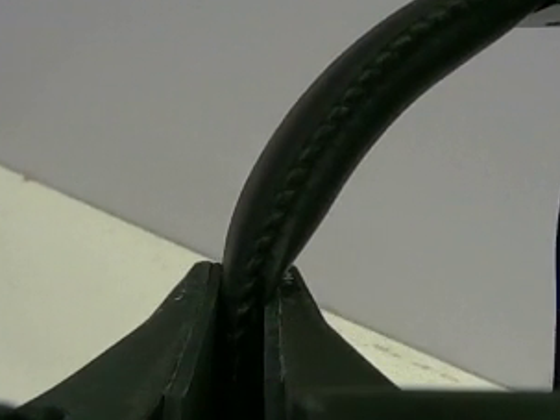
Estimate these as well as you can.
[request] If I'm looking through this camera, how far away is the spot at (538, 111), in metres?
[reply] 0.490 metres
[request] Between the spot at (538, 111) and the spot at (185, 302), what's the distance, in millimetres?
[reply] 425 millimetres
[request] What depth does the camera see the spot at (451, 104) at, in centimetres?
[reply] 50.8 centimetres
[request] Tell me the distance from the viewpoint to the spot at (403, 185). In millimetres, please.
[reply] 578 millimetres
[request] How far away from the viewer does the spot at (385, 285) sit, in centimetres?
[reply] 67.0 centimetres
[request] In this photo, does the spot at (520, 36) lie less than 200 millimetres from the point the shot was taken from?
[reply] No
